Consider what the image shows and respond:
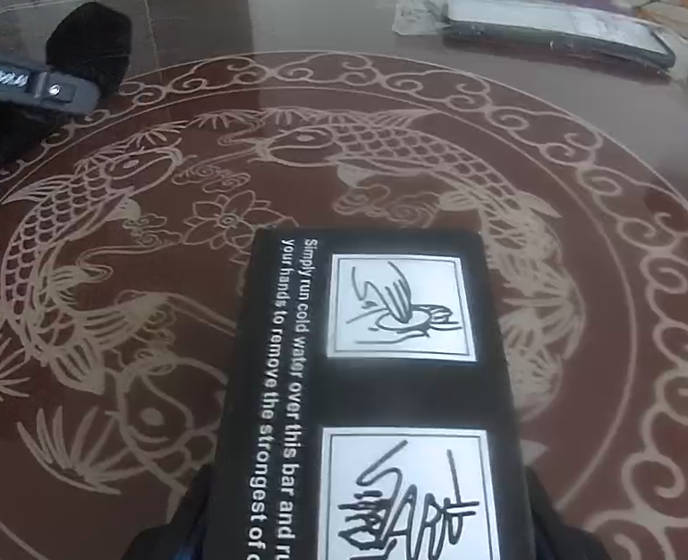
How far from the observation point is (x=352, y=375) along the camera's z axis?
0.106 m

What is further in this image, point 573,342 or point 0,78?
point 0,78

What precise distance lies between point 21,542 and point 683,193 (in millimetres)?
271

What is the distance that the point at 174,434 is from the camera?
135 mm

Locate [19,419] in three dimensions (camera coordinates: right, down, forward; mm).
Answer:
(-96, 38, 138)

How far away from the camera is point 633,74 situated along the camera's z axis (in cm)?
29.5

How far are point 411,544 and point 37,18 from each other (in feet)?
1.888

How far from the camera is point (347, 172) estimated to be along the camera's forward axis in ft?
0.698

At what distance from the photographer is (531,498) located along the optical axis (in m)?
0.093

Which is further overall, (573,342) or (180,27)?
(180,27)

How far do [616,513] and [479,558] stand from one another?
58 millimetres

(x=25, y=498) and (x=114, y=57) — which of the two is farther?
(x=114, y=57)

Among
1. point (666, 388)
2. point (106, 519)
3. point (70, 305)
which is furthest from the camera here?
point (70, 305)

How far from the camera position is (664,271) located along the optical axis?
0.566 ft

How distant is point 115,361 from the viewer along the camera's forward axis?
152 mm

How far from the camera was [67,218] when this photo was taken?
0.664 ft

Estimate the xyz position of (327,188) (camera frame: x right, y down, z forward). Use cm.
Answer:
(-0.6, -3.4, 20.5)

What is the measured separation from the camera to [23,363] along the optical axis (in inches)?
6.00

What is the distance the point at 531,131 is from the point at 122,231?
0.591 feet

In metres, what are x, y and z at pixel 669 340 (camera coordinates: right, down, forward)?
(0.102, 0.017, 0.151)

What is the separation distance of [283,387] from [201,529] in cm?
3.2

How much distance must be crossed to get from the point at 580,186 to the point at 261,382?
0.528 ft

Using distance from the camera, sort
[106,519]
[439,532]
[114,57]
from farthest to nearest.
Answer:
[114,57], [106,519], [439,532]
